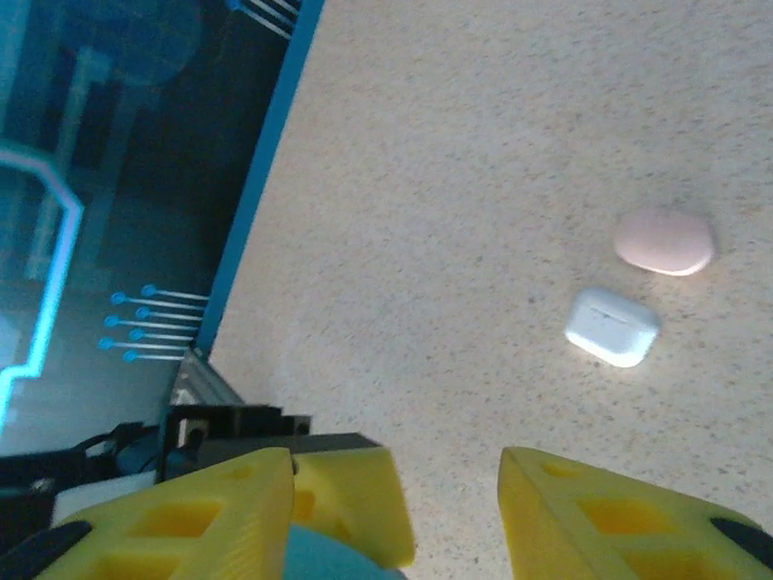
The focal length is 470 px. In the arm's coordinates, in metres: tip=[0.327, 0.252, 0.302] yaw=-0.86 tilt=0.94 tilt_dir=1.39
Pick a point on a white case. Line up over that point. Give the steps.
White case: pixel (612, 326)
Going straight down, the gripper lands at: (685, 421)
Gap right in the picture ≈ -0.032 m
Gap up in the picture ≈ 0.064 m
Picture right, in the arm's axes = (cos(yaw), sin(yaw)) = (cos(-0.86), sin(-0.86)) = (0.652, -0.758)
Picture up, in the arm's axes = (-sin(yaw), cos(yaw)) = (0.758, 0.652)
Move = gap right × picture right + gap up × picture up = -0.032 × (0.652, -0.758) + 0.064 × (0.758, 0.652) = (0.028, 0.066) m
Target = tip + move = (0.327, 0.252) + (0.028, 0.066) = (0.355, 0.318) m
Length of the move = √(0.028² + 0.066²) = 0.072 m
Already lined up (within 0.02 m)? 0.072 ≥ 0.02, so no
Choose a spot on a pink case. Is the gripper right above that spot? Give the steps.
Pink case: pixel (662, 239)
Going straight down, the gripper lands at: (685, 421)
Gap right in the picture ≈ 0.006 m (measured in the arm's xy plane; from this camera angle, the point appears left of the landing spot)
Gap up in the picture ≈ 0.116 m
Picture right, in the arm's axes = (cos(yaw), sin(yaw)) = (cos(-0.86), sin(-0.86)) = (0.652, -0.758)
Picture up, in the arm's axes = (-sin(yaw), cos(yaw)) = (0.758, 0.652)
Move = gap right × picture right + gap up × picture up = 0.006 × (0.652, -0.758) + 0.116 × (0.758, 0.652) = (0.092, 0.071) m
Target = tip + move = (0.327, 0.252) + (0.092, 0.071) = (0.419, 0.323) m
Length of the move = √(0.092² + 0.071²) = 0.116 m
Lined up (within 0.02 m)? 0.116 ≥ 0.02, so no
